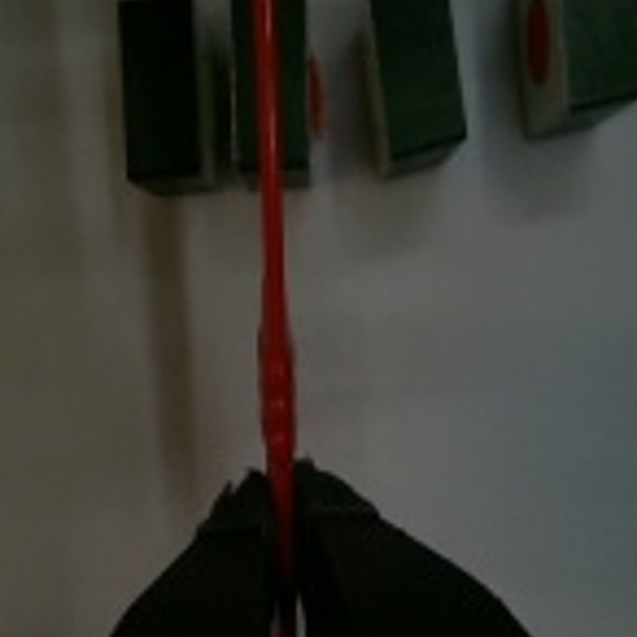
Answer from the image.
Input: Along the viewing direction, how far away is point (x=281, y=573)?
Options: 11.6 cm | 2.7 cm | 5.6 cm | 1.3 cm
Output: 11.6 cm
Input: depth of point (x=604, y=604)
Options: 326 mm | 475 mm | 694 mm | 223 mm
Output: 223 mm
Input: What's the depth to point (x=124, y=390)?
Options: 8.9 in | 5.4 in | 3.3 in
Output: 8.9 in
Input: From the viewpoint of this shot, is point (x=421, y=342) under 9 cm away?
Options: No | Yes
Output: No
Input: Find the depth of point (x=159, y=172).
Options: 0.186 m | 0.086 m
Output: 0.186 m
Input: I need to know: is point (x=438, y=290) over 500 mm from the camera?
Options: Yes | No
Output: No
